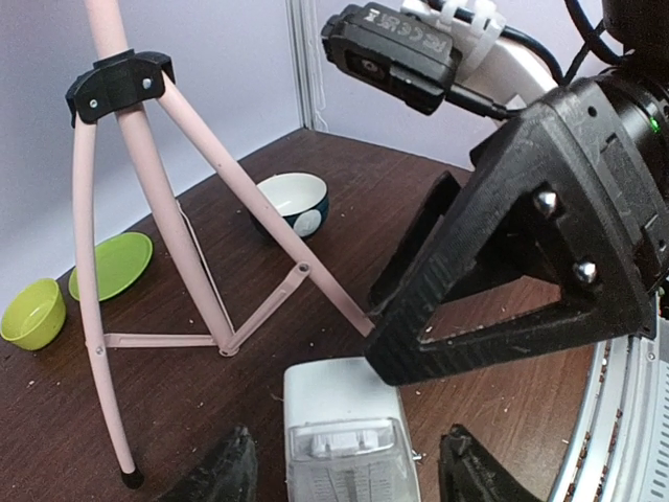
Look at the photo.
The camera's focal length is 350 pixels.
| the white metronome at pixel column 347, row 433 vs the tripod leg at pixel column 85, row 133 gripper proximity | the white metronome |
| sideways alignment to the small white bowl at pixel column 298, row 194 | left 7.1cm |
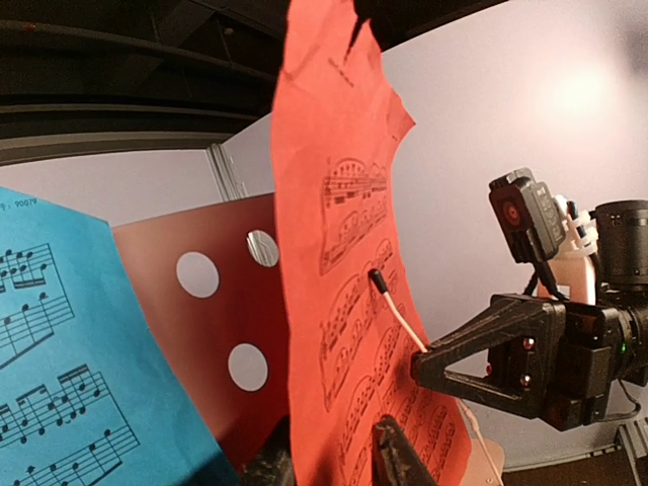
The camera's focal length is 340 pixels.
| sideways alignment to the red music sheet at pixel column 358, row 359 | right 0.9cm |
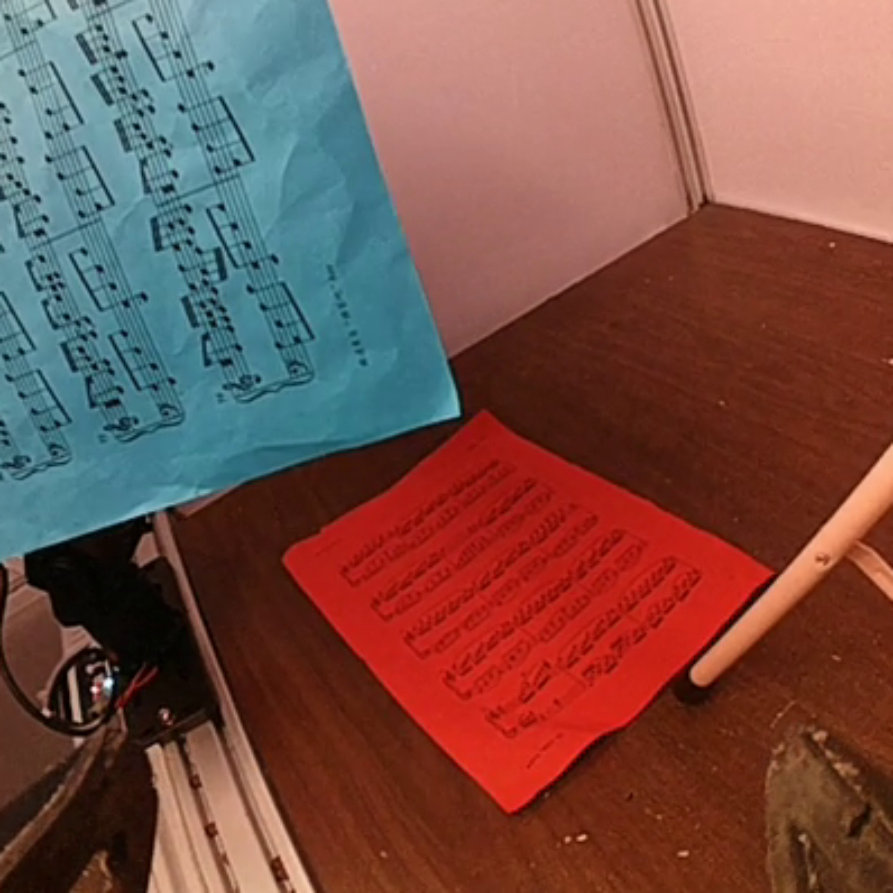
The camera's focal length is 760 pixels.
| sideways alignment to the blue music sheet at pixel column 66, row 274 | left 9.6cm |
